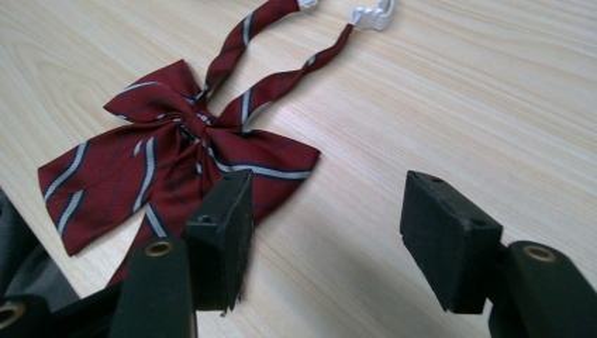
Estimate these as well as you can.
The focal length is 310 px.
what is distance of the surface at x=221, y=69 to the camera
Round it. 19 cm.
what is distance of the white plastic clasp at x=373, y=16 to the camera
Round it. 20 cm.
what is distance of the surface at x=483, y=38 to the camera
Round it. 19 cm.
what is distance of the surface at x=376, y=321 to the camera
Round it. 13 cm.
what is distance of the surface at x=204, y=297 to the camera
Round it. 7 cm.
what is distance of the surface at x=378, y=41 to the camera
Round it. 20 cm.
